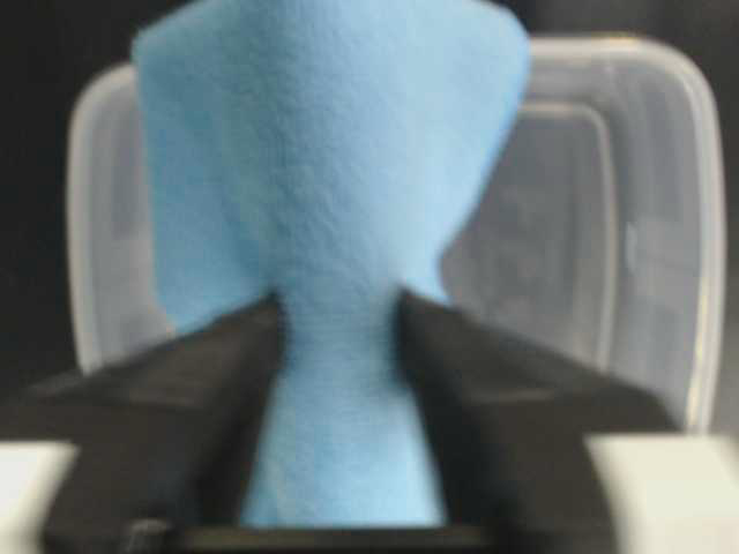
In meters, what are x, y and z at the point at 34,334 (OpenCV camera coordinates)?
(-0.140, 0.027, 0.318)

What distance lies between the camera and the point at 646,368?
11.91 inches

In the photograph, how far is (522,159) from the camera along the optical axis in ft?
0.99

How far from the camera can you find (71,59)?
0.991 feet

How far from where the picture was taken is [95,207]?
0.27 metres

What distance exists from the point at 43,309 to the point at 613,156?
24.7cm

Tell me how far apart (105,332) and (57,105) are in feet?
0.32

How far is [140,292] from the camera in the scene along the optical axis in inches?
11.77

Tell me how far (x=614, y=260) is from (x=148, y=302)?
0.19 meters

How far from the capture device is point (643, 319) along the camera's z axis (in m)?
0.30

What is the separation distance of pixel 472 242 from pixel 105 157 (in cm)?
14.8

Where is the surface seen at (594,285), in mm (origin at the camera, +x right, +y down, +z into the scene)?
(98, 6, 303)

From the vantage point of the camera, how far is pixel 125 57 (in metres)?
0.30

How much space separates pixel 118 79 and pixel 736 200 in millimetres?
237

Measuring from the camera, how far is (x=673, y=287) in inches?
11.42

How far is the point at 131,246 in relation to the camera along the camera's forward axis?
0.29 metres

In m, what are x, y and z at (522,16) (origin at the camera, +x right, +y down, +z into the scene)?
(0.065, -0.100, 0.287)

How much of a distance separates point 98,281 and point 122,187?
37 mm
